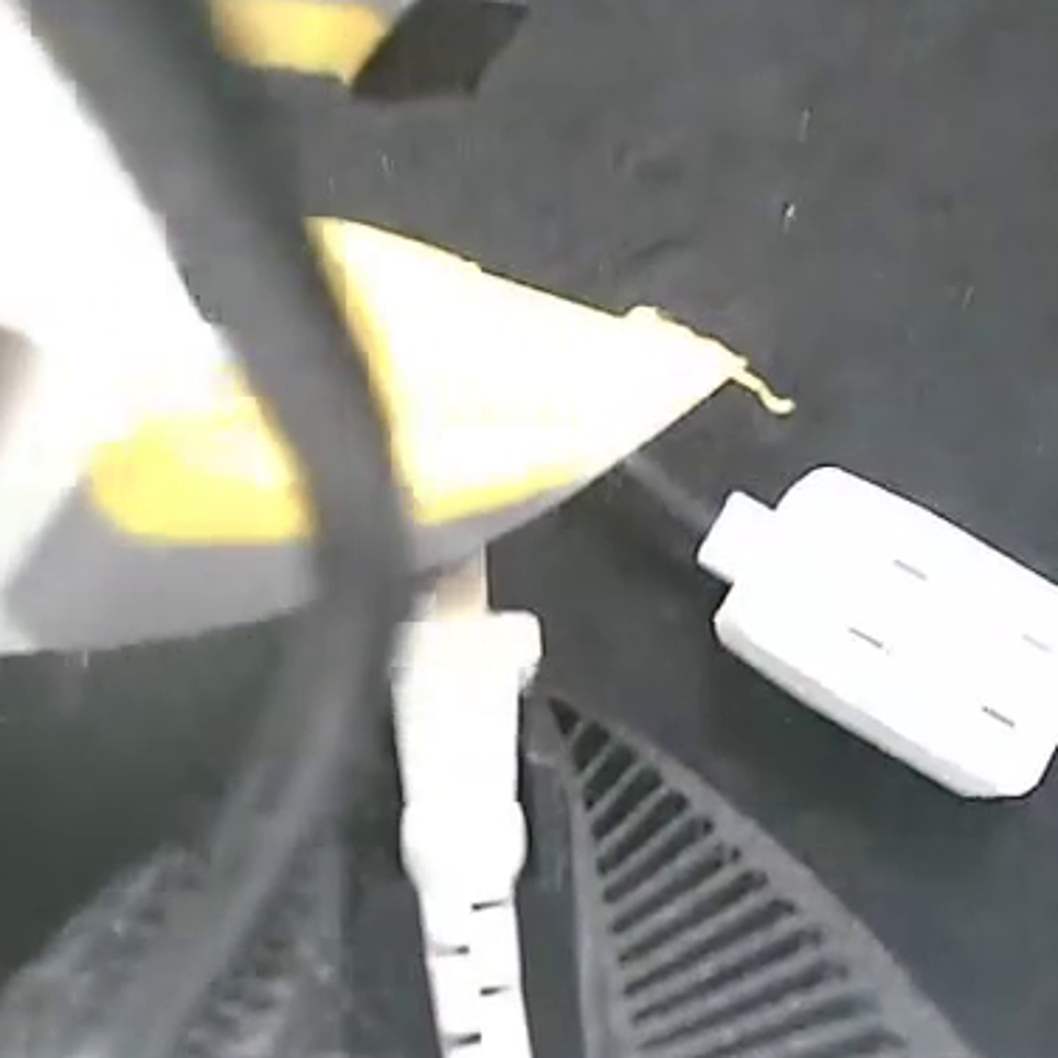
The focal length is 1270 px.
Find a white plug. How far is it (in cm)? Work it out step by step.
Pixel: (468, 845)
Opposite edges: (401, 820), (524, 822)
Span in the image = √((524 − 401)² + (822 − 820)²) = 123 px
Real span ≈ 1.2 cm
Distance from the camera = focal length × real span ÷ span in the image = 1270 × 1.2 ÷ 123 = 12.4 cm
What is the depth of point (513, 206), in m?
0.212
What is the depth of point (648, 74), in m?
0.218
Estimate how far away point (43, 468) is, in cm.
7.9
